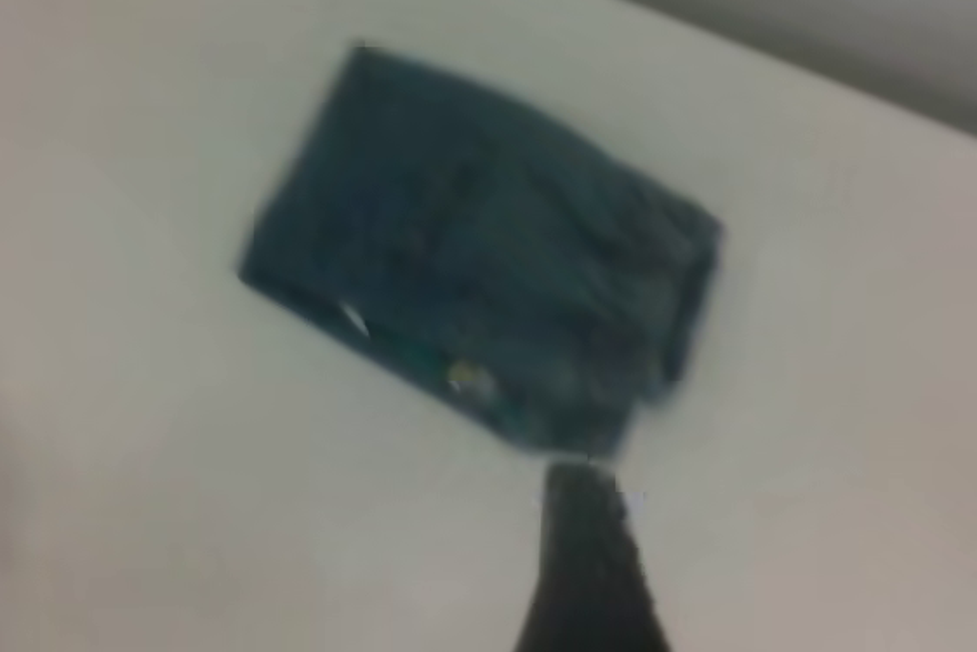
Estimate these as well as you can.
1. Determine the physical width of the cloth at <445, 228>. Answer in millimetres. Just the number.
188
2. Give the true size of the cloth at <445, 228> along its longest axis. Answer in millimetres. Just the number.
269
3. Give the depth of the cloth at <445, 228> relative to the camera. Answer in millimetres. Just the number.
637
